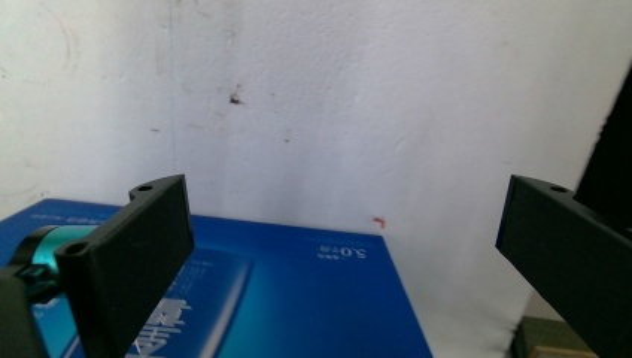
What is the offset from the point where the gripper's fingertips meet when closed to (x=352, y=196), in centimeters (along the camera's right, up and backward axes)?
(1.7, -0.5, -12.4)

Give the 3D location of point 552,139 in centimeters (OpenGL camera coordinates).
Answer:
(17.0, 2.9, -23.1)

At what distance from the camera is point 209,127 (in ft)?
0.710

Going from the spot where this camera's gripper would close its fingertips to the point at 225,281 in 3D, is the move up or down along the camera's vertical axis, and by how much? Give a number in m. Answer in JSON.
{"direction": "down", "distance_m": 0.047}

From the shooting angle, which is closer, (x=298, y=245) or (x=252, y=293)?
(x=252, y=293)

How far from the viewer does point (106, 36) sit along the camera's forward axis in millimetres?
195

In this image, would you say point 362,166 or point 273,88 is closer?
point 273,88

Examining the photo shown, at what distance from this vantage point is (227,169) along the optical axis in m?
0.227

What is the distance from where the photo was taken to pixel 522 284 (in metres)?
0.275

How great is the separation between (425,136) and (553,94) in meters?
0.091

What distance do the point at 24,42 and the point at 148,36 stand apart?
7.4cm

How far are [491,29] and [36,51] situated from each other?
0.927 ft

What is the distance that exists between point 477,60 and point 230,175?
183mm

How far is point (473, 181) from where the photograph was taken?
0.239 meters

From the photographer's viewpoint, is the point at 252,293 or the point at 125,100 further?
the point at 125,100

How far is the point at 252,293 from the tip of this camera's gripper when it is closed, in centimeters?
8.6

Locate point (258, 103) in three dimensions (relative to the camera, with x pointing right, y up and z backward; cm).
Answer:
(-3.8, 5.0, -21.3)

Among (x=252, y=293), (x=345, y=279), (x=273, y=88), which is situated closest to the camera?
(x=252, y=293)

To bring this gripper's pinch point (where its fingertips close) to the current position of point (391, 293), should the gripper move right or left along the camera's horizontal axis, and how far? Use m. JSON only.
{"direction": "right", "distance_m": 0.033}

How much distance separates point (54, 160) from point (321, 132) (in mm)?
184

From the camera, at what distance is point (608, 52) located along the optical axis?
21.2cm

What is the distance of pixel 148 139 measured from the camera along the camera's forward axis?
21.7 cm

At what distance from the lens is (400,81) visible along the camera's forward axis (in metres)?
0.212

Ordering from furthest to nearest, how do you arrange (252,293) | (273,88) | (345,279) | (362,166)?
(362,166)
(273,88)
(345,279)
(252,293)

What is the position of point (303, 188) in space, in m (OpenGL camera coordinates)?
(-0.009, -0.007, -0.234)

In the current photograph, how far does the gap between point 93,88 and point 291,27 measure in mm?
132

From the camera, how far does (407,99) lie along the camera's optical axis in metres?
0.216
